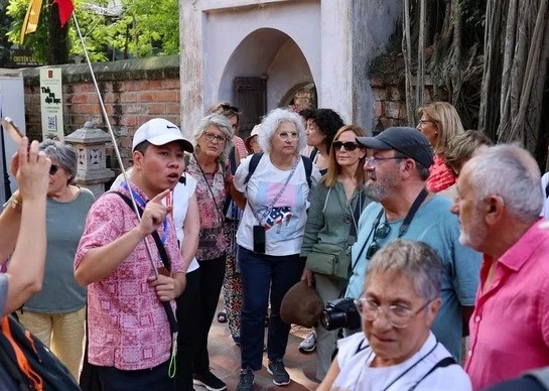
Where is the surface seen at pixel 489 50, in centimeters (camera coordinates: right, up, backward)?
(164, 111, -513)

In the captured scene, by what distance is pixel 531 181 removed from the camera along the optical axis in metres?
1.97

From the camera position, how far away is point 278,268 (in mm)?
4199

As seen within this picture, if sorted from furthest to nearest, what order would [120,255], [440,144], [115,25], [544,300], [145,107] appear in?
[115,25]
[145,107]
[440,144]
[120,255]
[544,300]

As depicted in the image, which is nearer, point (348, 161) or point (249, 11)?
point (348, 161)

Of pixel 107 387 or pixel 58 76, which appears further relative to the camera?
pixel 58 76

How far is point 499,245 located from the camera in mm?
2002

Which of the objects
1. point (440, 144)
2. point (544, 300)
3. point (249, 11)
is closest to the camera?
point (544, 300)

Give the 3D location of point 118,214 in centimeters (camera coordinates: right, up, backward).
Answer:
(-62, -7, -253)

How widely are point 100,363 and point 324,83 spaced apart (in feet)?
13.8

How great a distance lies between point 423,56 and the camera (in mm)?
5698

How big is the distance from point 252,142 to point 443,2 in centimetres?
220

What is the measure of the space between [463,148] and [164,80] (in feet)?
15.2

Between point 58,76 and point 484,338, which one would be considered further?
point 58,76

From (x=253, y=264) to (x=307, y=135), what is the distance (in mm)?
1153

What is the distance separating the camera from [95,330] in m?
2.58

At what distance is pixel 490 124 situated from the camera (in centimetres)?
526

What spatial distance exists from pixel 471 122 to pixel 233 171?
2.20 metres

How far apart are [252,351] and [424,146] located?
6.44 feet

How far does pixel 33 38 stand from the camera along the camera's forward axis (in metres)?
13.7

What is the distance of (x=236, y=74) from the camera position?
7212 mm

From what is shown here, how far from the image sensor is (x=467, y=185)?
2011mm

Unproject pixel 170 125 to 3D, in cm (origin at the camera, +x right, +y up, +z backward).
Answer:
(-44, 30, -270)
